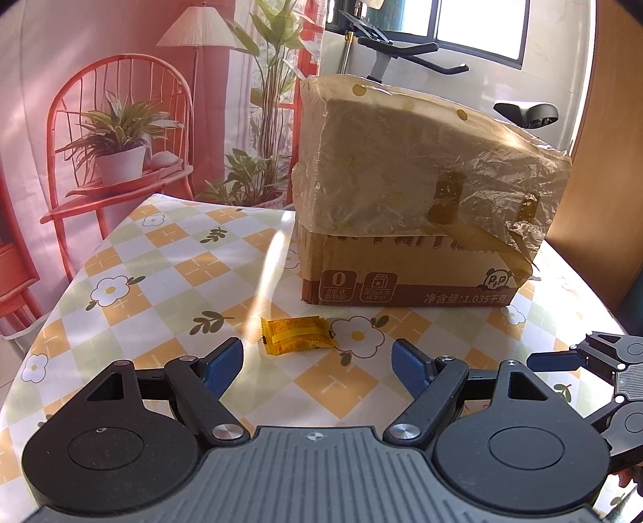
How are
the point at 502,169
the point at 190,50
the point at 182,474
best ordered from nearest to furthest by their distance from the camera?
the point at 182,474, the point at 502,169, the point at 190,50

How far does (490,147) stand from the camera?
0.214 m

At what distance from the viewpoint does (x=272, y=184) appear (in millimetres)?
1043

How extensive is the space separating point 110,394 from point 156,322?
0.227 m

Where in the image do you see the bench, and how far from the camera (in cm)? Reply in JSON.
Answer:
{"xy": [168, 282], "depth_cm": 32.8}

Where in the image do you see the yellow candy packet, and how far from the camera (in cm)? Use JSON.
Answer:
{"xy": [297, 336], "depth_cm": 27.3}

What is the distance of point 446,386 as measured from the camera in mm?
79

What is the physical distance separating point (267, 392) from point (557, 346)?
0.371m

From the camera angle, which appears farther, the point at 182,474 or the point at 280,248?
the point at 280,248

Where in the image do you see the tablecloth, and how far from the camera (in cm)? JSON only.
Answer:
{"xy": [168, 258], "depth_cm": 36.5}

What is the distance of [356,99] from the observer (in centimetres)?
19.8

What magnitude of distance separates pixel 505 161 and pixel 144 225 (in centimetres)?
49.5

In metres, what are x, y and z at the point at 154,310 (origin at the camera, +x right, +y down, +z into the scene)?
(-0.176, 0.041, 0.292)

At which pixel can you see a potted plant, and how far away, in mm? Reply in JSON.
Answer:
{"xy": [120, 141], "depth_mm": 562}

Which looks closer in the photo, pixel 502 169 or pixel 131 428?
pixel 131 428

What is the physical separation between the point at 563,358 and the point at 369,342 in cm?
19.3

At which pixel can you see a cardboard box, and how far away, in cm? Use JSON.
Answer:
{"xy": [406, 225], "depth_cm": 26.3}

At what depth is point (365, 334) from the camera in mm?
303

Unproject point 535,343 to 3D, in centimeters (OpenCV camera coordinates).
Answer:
(28.2, 9.1, 30.5)

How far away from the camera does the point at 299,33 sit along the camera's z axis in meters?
0.753

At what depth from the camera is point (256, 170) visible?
96.0cm

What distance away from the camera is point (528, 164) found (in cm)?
22.4
